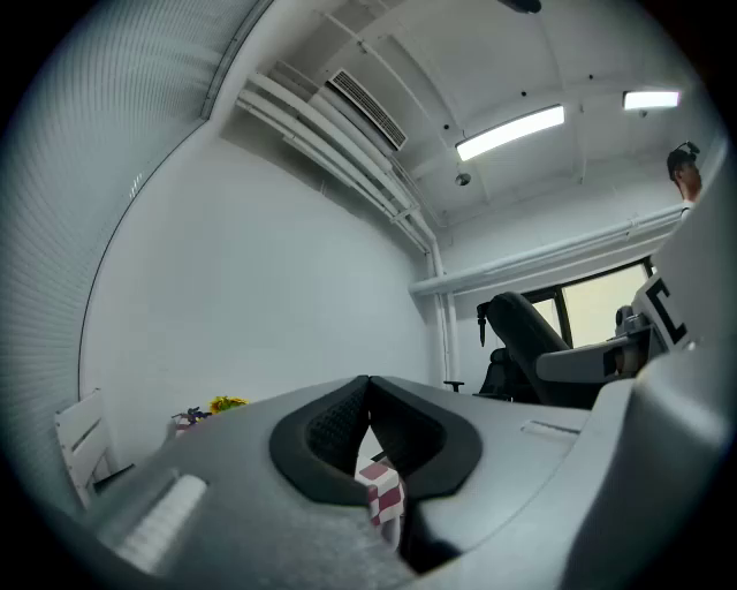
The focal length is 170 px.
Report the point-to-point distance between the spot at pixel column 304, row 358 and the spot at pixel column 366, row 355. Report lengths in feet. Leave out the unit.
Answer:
2.1
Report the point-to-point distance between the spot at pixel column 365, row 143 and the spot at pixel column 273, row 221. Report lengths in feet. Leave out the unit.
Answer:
3.3
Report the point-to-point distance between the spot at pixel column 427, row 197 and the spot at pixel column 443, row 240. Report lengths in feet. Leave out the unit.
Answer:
2.4
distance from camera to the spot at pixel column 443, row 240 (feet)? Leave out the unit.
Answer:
8.6
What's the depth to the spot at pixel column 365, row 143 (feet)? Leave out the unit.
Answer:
4.0
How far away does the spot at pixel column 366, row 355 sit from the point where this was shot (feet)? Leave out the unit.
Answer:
5.2
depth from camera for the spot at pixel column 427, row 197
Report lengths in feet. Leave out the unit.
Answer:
7.7
